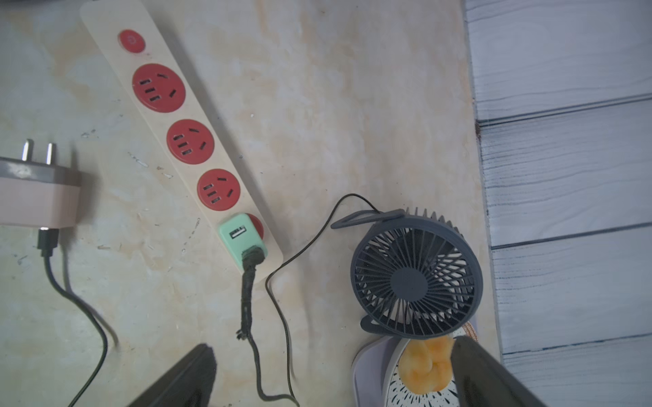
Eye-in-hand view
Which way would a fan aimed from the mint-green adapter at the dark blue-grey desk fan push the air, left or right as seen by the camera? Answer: right
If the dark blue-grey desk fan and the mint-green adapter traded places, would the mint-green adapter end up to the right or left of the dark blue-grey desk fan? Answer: right
